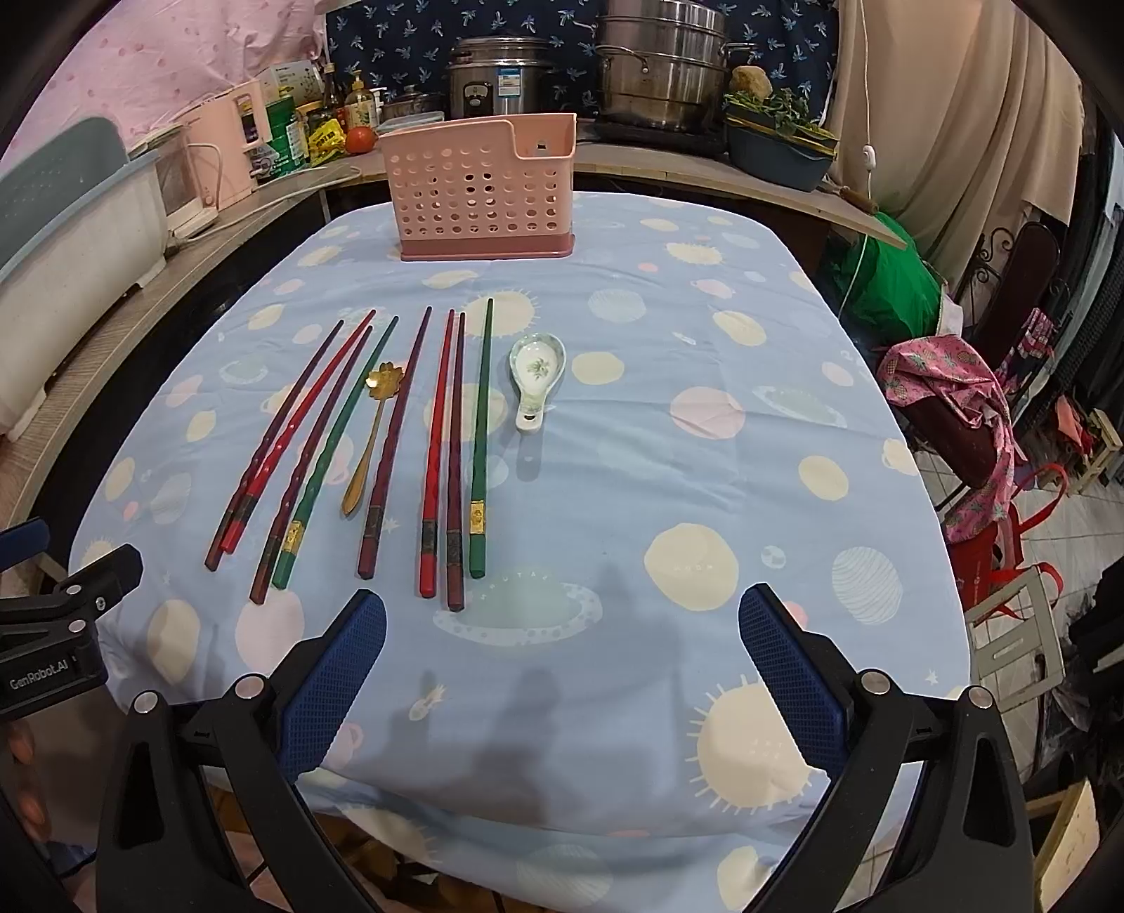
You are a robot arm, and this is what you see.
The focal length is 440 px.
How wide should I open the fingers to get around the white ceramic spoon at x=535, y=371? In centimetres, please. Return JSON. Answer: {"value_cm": 3.0}
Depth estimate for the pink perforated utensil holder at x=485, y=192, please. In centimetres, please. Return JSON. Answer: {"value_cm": 34.3}
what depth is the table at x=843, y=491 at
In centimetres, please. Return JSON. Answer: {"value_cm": 22.9}
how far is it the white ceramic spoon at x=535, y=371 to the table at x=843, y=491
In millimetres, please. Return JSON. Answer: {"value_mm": 214}
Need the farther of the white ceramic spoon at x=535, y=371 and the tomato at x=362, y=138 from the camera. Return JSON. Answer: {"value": "tomato"}
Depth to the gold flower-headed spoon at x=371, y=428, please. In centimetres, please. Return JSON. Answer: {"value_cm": 25.8}
